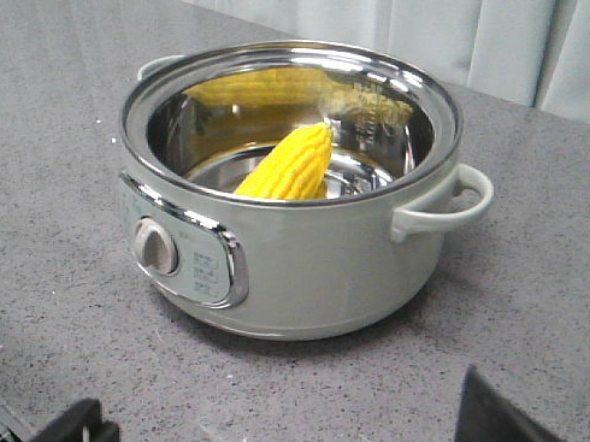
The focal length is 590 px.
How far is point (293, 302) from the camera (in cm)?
38.0
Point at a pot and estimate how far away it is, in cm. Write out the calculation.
Pixel: (258, 267)
Opposite edges: (118, 190), (491, 190)
Apparent size = 491 - 118 = 373 px
Real size: about 23.9 cm
Distance = focal length * real size / apparent size = 590 * 23.9 / 373 = 37.8 cm
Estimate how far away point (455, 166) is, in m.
0.385
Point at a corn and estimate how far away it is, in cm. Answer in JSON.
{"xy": [290, 174], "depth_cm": 43.4}
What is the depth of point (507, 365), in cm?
42.0
